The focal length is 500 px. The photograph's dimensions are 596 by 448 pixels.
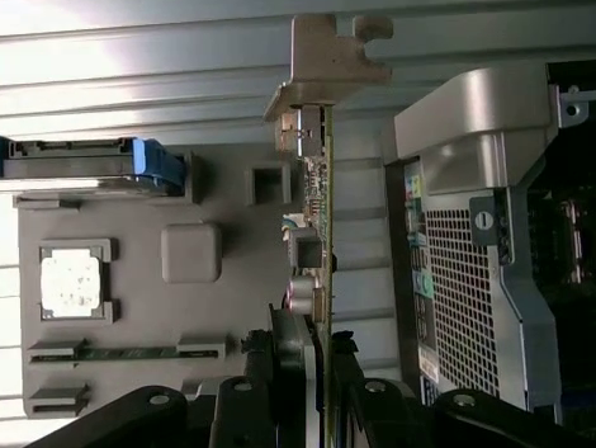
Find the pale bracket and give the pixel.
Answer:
[330,50]

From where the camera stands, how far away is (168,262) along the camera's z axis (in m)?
0.247

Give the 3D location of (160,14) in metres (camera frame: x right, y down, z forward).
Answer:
(-0.110, -0.167, 0.385)

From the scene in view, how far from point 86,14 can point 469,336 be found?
0.364m

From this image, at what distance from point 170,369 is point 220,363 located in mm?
39

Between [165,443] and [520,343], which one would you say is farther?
[520,343]

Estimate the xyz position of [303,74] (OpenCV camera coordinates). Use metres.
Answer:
(0.001, -0.037, 0.122)

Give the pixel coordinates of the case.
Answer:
(467, 274)

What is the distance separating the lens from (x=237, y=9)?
1.279 feet

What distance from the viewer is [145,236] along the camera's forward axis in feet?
1.252

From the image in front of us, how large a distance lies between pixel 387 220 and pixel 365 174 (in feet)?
0.131

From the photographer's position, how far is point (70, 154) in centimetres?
23.2

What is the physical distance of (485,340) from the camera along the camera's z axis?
275 mm

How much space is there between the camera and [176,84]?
15.26 inches

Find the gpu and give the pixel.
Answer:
[317, 211]

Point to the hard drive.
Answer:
(50, 161)

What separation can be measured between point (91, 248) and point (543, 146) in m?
0.303

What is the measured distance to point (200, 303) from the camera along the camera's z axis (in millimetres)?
386

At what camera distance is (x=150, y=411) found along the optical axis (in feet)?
0.315

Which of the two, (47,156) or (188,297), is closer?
(47,156)

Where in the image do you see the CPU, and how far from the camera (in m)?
(70, 282), 0.362 m

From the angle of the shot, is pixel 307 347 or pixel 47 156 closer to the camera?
pixel 307 347
